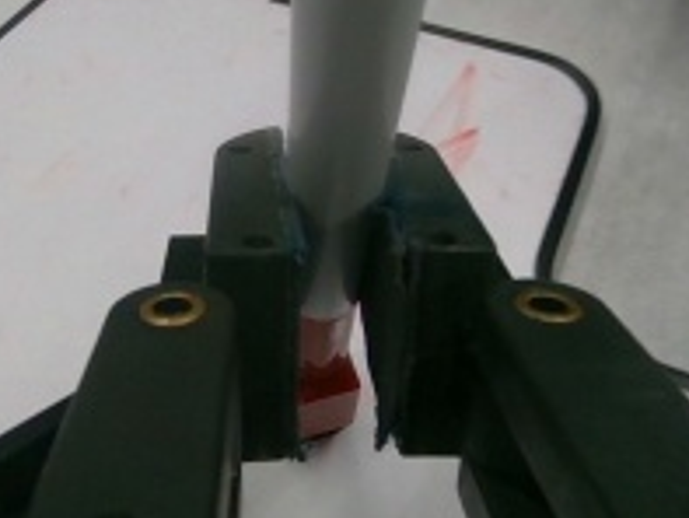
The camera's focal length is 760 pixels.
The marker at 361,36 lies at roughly 0.08m from the camera.
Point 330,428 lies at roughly 0.13m from the camera.
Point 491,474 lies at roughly 0.08m from the camera.
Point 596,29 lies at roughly 0.22m from the camera.
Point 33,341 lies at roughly 0.15m from the camera.
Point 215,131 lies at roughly 0.18m from the camera.
